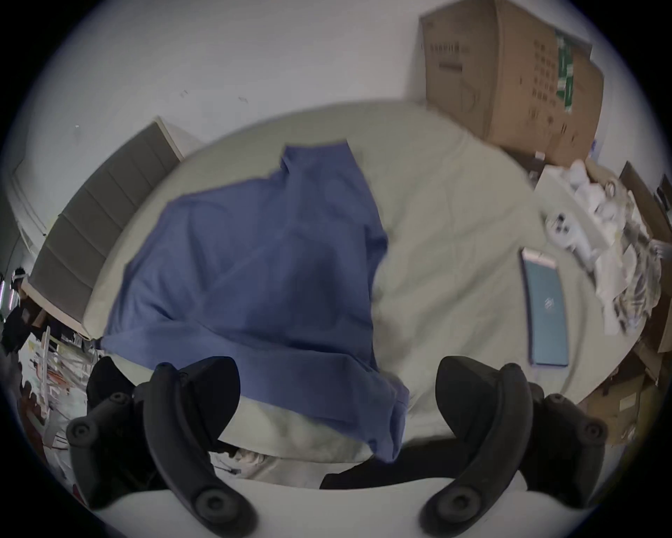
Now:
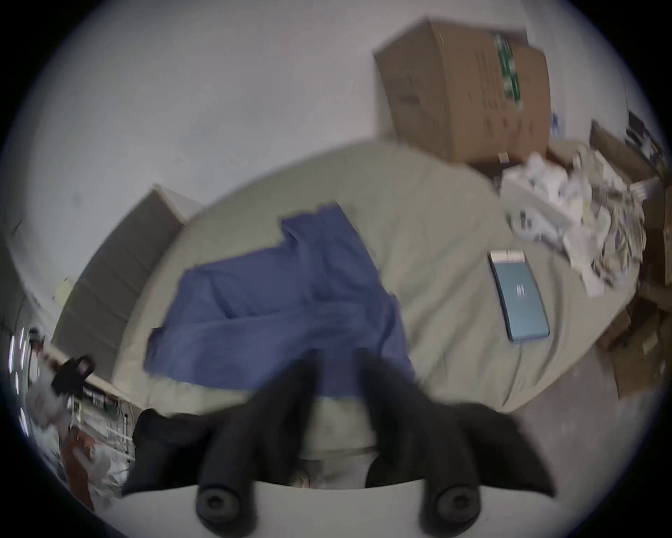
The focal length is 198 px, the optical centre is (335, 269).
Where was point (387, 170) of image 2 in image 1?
[412, 129]
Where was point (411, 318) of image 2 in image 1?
[418, 305]
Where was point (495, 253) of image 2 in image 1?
[527, 252]
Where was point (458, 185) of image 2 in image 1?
[491, 164]
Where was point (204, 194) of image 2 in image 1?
[207, 130]
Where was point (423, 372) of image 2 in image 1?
[420, 382]
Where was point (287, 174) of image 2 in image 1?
[299, 118]
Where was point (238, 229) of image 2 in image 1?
[230, 166]
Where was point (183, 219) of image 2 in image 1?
[180, 155]
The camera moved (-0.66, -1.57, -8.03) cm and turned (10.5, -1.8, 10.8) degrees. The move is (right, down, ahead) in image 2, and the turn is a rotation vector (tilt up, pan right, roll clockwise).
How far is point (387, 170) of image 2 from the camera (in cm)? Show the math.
In image 1: (412, 129)
Lens distortion: too large to triangulate
Estimated depth ≈ 57.1 cm
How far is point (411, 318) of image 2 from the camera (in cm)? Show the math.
In image 1: (418, 305)
Lens distortion: small
Without the rotation = (418, 305) rotated by (-10.5, 1.8, -10.8) degrees = (438, 327)
Disparity in x = 438 - 411 = 27 px
Pixels from centre = 438 - 335 = 103 px
Depth = (focal length · move right - pixels from centre · move ahead) / disparity = (198 · (-0.66) - 103 · (-8.03)) / 27 = (-130.68 - (-827.09)) / 27 = 696.41 / 27 = 25.8 cm
